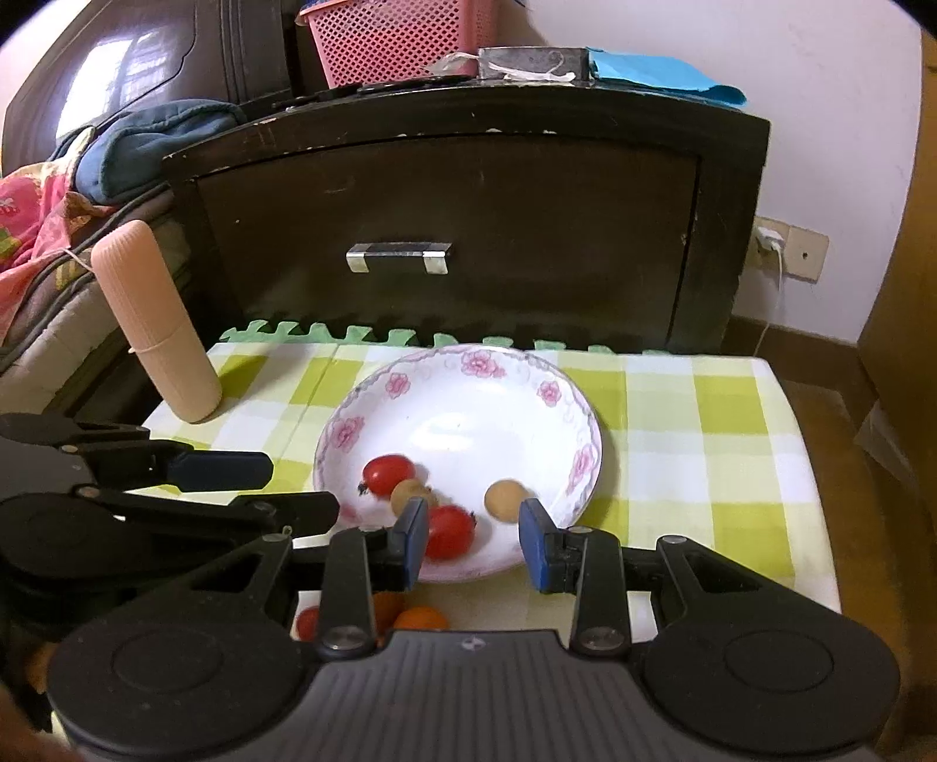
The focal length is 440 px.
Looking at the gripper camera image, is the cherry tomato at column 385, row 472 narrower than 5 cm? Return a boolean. true
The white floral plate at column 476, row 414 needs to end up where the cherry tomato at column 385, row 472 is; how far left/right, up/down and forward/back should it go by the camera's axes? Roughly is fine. 6 cm to the left; 4 cm down; 5 cm back
